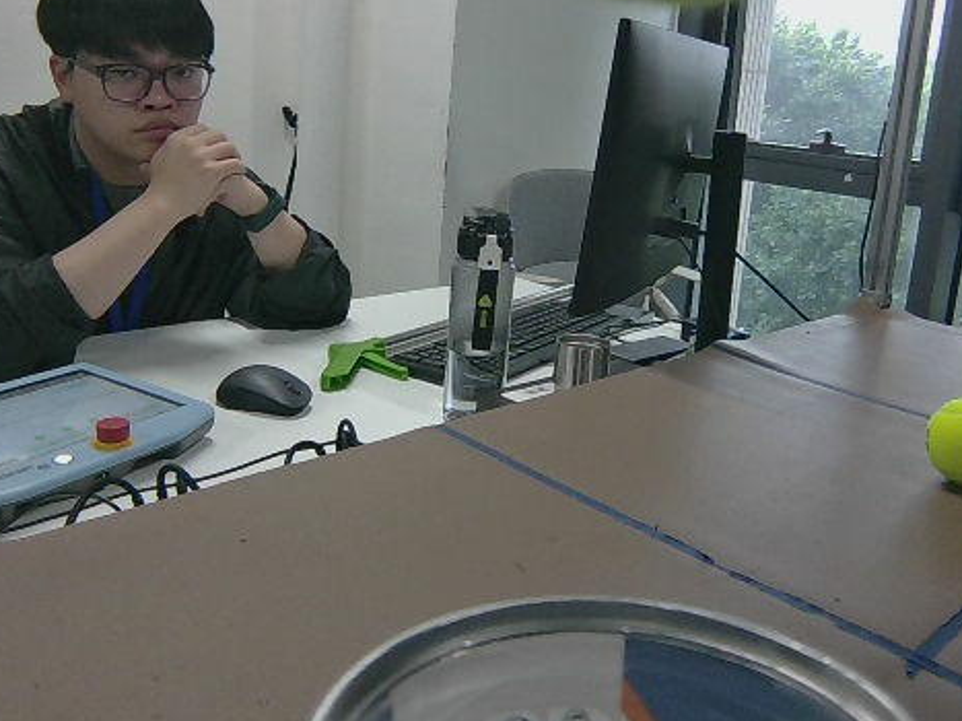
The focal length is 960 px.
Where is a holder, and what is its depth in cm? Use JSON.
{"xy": [610, 619], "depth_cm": 52.0}
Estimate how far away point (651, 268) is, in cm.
122.8
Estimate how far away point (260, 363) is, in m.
1.213
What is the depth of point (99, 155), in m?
1.202
